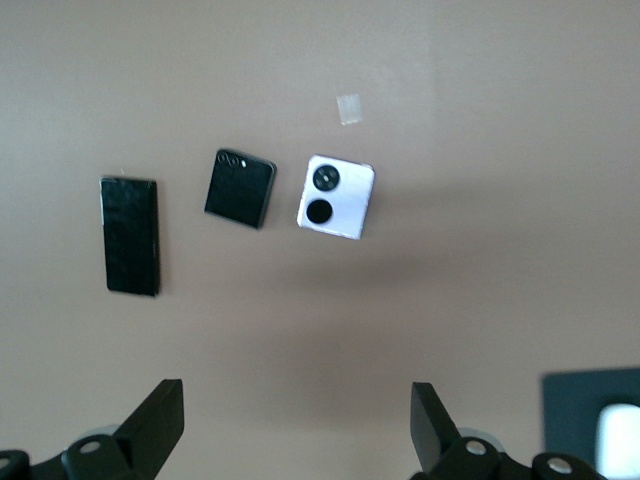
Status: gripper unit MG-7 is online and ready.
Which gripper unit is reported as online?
Unit MG-7.
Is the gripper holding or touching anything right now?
No, the gripper doesn't appear to be holding or touching any of the objects.
What is the maximum extent of the long black slab phone located at (x=131, y=235)? I need it in centimetres.
15.7
Teleop here, how wide is the small black square phone located at (x=240, y=188) so I can set the jaws? I need it in centimetres.
7.2
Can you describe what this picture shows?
Three phone-like devices, two black and one pale lilac, lie on a plain beige surface with a small piece of clear tape nearby, while two black gripper parts show at the bottom and a white object sits on a dark pad at the lower right.
Planning a pinch grasp on the long black slab phone located at (x=131, y=235): how wide is it? I need it in centimetres.
7.3
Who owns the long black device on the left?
I can't tell who owns it from the photo.
